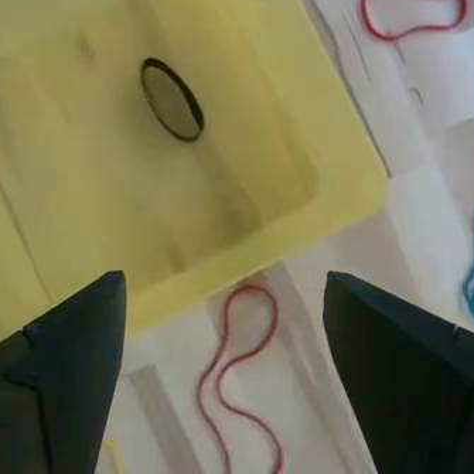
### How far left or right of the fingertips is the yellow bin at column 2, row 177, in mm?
Left: 127 mm.

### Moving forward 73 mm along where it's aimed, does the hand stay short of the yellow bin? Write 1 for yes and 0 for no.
1

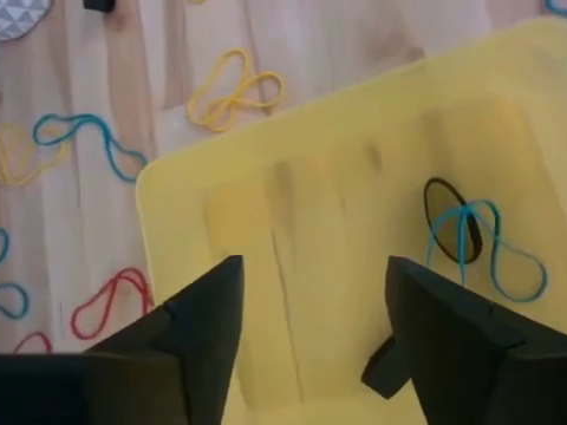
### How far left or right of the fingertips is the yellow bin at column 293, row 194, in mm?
Left: 5 mm.

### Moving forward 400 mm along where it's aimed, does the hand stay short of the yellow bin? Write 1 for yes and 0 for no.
0

